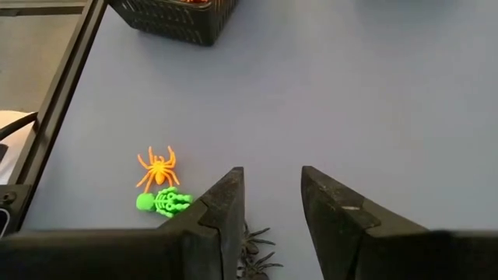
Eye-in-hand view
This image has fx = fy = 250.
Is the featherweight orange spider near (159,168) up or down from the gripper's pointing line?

In the gripper's frame, pointing straight at the featherweight orange spider near (159,168) requires the gripper to move down.

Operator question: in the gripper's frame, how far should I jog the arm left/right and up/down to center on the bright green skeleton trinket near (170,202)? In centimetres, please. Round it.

In the gripper frame, pointing the fingers straight at the bright green skeleton trinket near (170,202) calls for a shift of 6cm to the left and 4cm down.

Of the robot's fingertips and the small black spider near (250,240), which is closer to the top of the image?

The robot's fingertips are nearer the top of the image than the small black spider near (250,240).

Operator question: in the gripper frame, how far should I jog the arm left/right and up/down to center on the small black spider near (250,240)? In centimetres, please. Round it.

The alignment correction needed for the small black spider near (250,240) in the gripper's frame is 1cm to the left and 6cm down.

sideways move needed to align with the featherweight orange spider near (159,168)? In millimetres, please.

Roughly 71mm to the left for the featherweight orange spider near (159,168).

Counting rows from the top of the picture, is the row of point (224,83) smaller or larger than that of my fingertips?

The row number is smaller for point (224,83).

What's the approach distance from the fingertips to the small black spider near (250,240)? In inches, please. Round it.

It's 1in.

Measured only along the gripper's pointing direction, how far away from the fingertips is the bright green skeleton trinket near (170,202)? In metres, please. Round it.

I'd say 0.04m.

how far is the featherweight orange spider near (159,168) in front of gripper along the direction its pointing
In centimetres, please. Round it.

It's 6cm.

